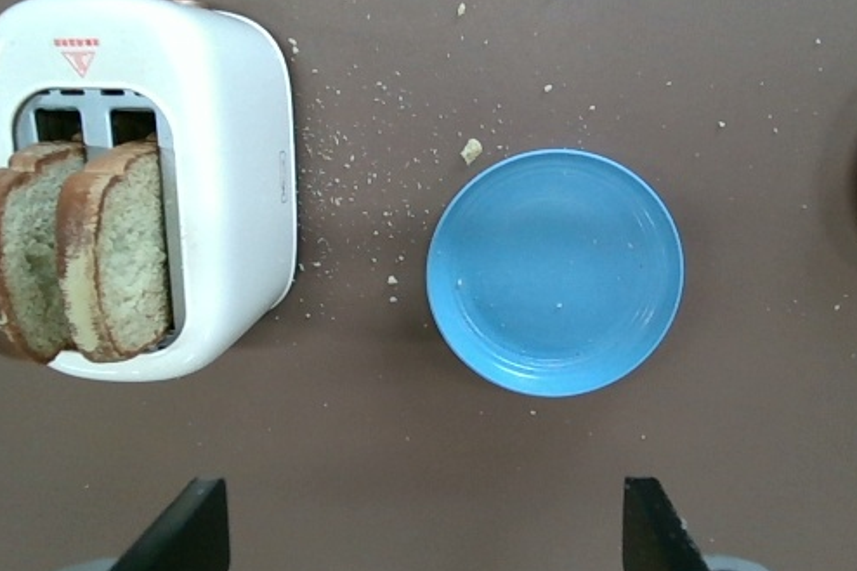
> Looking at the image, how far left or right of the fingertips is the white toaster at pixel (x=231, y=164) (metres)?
left by 0.129 m
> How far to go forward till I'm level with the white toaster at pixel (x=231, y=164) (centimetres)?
23.3 cm
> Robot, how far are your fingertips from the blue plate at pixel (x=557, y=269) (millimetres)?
384 mm
